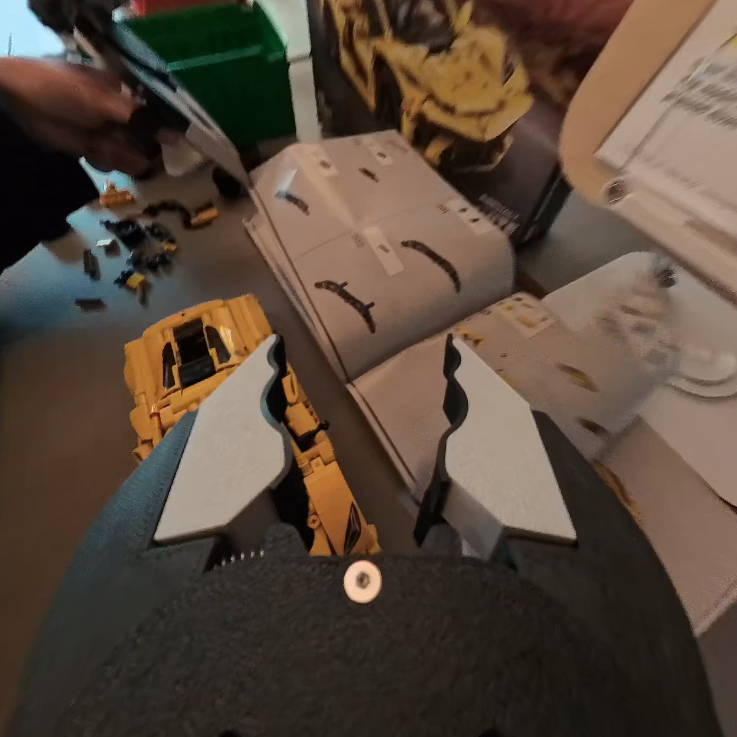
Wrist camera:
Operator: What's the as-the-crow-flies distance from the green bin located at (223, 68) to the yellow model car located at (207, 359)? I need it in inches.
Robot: about 16.2 in
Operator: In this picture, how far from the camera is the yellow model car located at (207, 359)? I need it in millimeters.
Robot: about 228 mm
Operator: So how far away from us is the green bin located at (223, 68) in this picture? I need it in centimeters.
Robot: about 39.0 cm
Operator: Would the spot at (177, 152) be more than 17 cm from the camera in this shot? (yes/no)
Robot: yes
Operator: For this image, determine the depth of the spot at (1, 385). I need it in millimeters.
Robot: about 295 mm
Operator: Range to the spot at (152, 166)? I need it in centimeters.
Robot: about 45.7 cm
